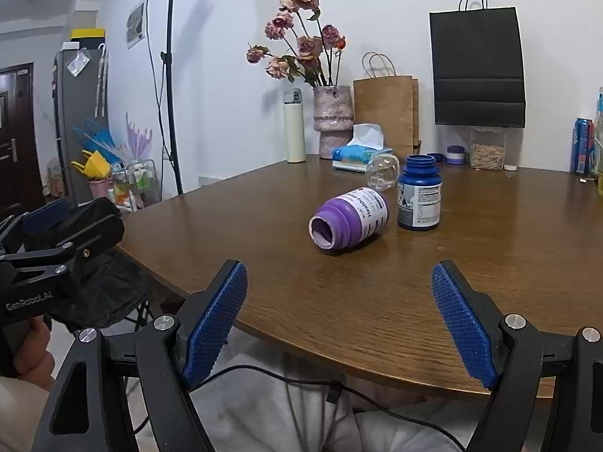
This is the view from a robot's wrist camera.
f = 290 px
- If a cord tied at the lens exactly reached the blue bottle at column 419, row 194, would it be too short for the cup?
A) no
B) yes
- B) yes
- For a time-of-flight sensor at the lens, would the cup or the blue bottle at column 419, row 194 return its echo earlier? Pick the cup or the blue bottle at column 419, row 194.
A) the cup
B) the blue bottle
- B) the blue bottle
